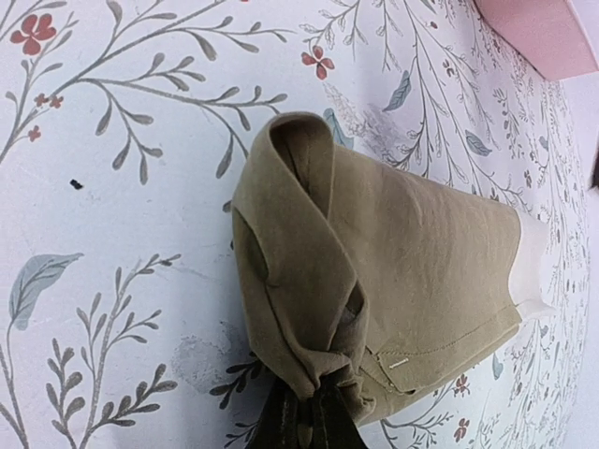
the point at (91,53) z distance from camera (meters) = 0.07
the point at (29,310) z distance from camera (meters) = 0.06
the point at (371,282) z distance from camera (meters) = 0.11
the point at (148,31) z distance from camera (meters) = 0.08
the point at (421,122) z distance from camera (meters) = 0.14
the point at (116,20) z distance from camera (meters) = 0.08
